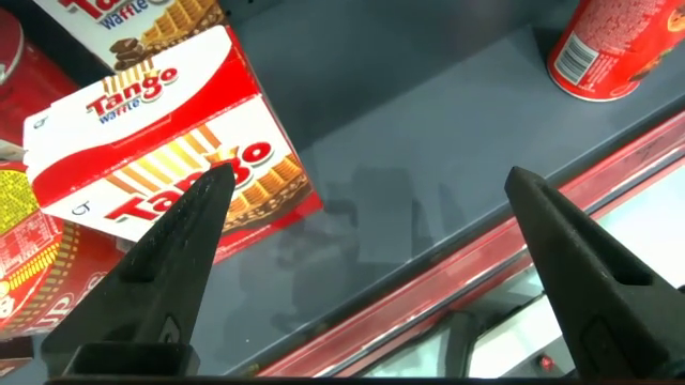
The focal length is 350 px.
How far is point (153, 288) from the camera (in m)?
0.077
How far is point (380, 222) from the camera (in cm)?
25.7
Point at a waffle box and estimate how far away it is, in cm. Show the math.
Pixel: (174, 118)
Edges: (64, 219), (271, 111)
Span in pixels = √((271 − 64)² + (219 − 111)²) = 233 px
Actual span ≈ 9.8 cm
Distance = focal length × actual span / span in pixels = 350 × 9.8 / 233 = 14.7 cm
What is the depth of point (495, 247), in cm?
25.5
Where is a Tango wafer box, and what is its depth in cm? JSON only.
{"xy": [126, 30], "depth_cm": 24.7}
